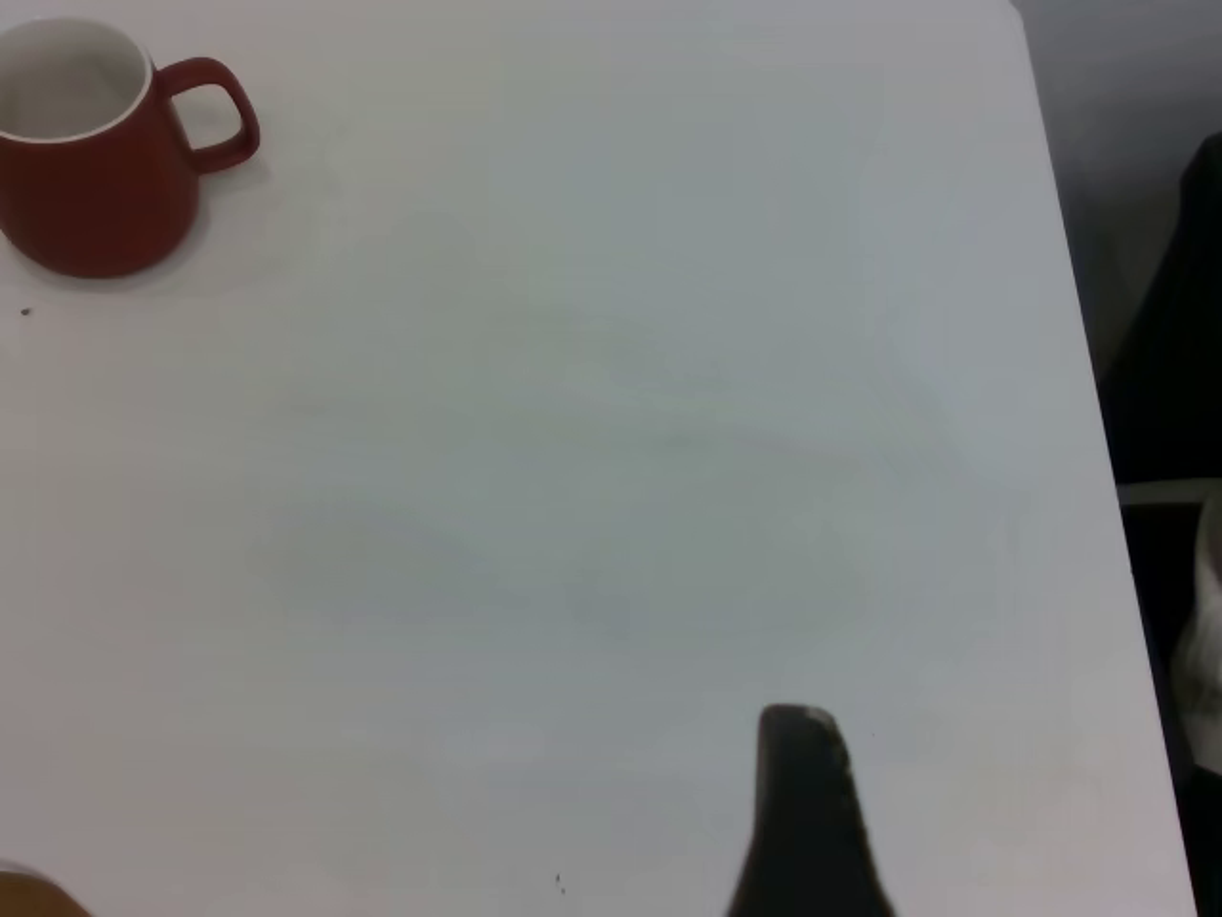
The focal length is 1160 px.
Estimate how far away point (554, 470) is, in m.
0.524
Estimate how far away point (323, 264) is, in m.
0.569
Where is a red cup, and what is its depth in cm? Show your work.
Position in the image: (100, 163)
Edge pixels: (129, 39), (129, 272)
Size in the image = 272 - 39 = 233 px
Physical size ≈ 10.2 cm
Depth = focal length × physical size / size in the image = 1160 × 10.2 / 233 = 50.8 cm
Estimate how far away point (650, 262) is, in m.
0.586
